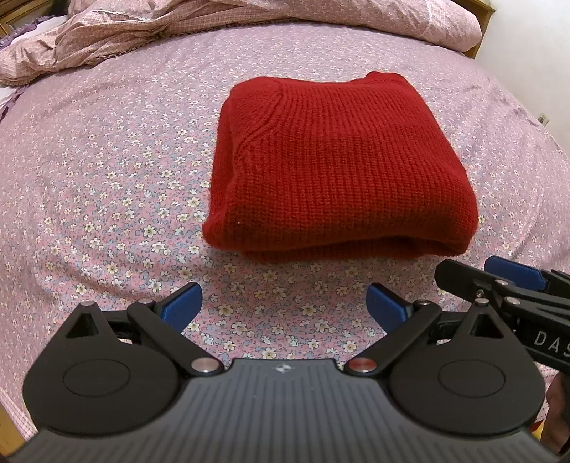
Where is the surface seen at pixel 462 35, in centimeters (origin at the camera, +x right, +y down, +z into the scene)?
(60.7, -64.5, 57.7)

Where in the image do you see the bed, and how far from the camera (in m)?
[107,185], 0.237 m

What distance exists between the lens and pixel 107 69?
1.380 feet

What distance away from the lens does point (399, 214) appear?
0.155 meters

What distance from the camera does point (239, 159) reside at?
155 mm

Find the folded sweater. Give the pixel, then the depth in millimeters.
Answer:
[338,167], 162 millimeters

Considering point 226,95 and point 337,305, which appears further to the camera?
point 226,95

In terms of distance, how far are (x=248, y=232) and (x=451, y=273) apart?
12.3 centimetres

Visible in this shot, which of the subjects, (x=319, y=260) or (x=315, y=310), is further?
(x=319, y=260)

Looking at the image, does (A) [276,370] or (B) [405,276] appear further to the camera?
(B) [405,276]

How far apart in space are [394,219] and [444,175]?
54 millimetres

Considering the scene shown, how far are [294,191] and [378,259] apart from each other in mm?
114

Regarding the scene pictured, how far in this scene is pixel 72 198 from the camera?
226 millimetres

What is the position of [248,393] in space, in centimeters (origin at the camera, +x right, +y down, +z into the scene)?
(-0.8, 3.8, 5.1)

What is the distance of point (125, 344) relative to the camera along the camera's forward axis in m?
0.061

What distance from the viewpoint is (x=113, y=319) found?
79 mm

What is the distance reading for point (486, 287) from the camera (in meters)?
0.107

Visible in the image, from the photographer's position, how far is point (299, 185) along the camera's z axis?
0.512 feet

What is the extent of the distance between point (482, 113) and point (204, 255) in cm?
53.5
